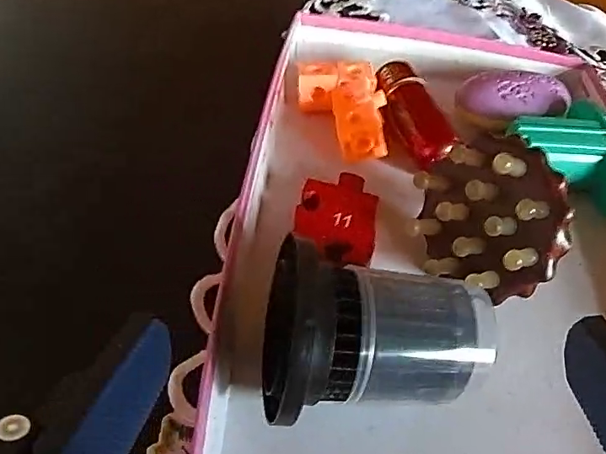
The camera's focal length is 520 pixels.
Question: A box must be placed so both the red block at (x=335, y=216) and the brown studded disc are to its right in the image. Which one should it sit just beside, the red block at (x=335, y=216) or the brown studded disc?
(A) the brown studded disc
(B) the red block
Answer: (B) the red block

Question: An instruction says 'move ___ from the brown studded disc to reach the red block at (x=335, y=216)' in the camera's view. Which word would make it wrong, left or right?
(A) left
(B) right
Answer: (B) right

